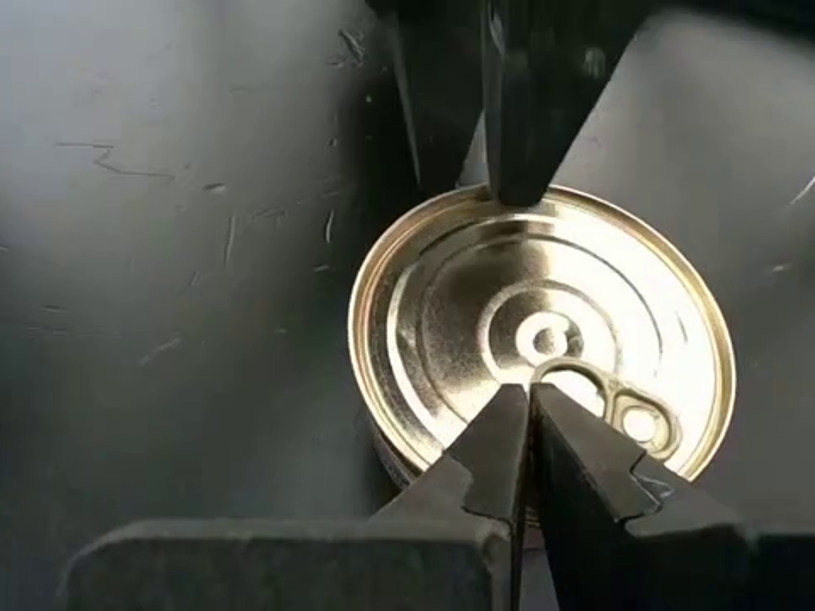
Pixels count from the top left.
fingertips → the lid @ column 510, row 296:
2.7 centimeters
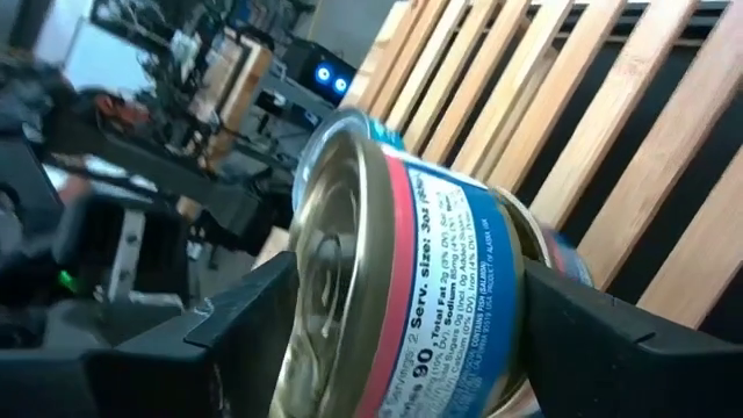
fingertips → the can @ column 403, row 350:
3.1 centimeters
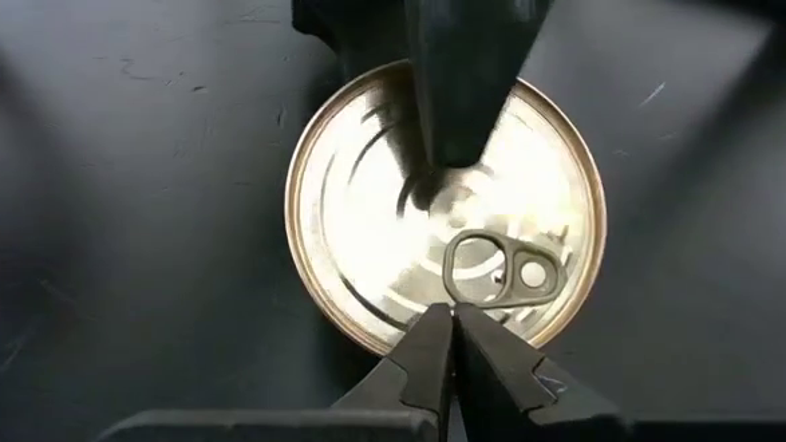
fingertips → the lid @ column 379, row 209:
3.8 centimeters
